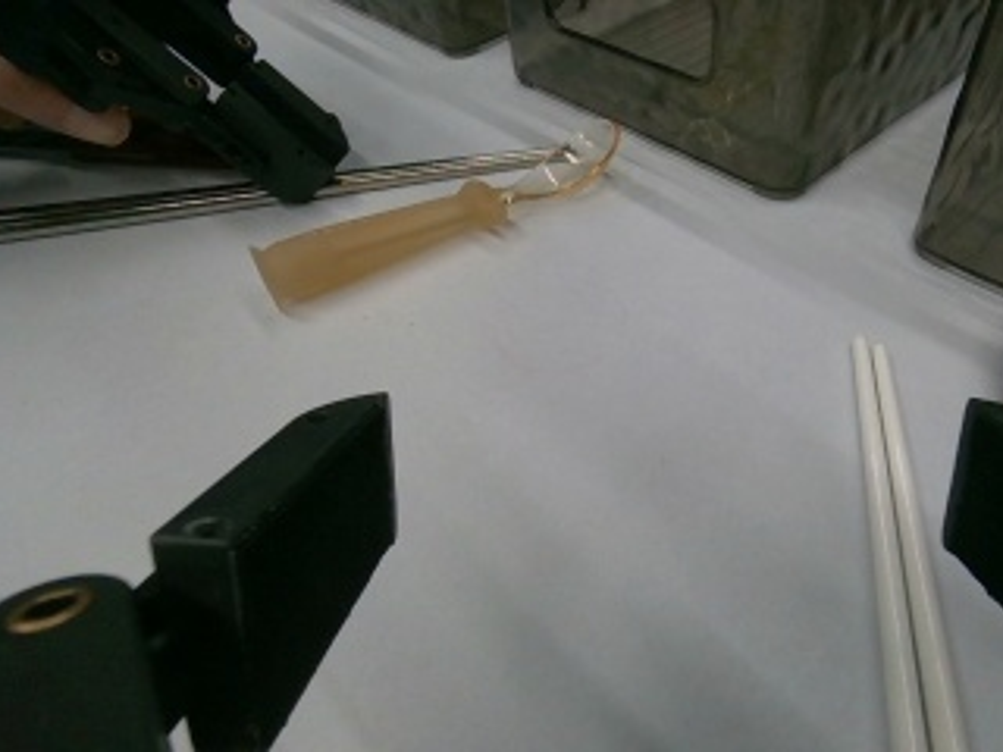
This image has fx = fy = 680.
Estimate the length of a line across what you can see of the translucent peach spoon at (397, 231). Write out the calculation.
Real size ≈ 13.1 cm
Endpoints: (265, 281), (611, 151)
Apparent size = √((611 - 265)² + (281 - 151)²) = 370 px
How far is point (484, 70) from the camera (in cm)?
31.4
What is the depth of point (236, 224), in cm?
24.4
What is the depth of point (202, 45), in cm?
22.4
